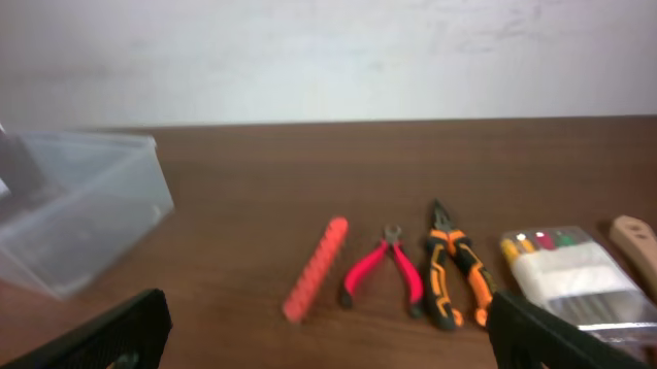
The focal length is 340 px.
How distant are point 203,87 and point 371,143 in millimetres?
369

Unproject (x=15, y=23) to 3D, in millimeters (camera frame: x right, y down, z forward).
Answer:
(-658, -340, 692)

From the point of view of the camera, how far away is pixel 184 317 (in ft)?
0.988

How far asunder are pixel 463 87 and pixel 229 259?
1.503ft

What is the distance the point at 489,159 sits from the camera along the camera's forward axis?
467 millimetres

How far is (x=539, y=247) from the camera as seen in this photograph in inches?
11.20

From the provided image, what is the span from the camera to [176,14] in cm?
60.3

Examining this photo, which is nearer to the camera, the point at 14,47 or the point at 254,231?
the point at 254,231

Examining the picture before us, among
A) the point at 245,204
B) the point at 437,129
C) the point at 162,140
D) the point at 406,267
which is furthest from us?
the point at 162,140

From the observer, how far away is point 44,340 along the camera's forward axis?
0.298m

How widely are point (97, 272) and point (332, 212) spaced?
0.270 metres

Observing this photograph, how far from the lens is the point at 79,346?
6.2cm

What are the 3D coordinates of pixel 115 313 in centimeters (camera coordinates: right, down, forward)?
(-4.8, 2.9, 7.4)

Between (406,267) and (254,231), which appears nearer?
(406,267)

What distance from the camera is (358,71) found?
1.917 ft

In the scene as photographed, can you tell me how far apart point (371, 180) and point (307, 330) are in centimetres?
23.0

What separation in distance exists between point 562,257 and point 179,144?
0.618 meters

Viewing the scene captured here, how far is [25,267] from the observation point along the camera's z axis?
301mm

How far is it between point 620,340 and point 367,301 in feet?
0.569

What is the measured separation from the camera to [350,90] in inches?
23.84

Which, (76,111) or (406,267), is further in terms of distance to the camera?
(76,111)

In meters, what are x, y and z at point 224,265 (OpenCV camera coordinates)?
(-0.110, 0.085, 0.352)

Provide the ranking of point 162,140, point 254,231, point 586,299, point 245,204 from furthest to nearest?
point 162,140 > point 245,204 > point 254,231 > point 586,299
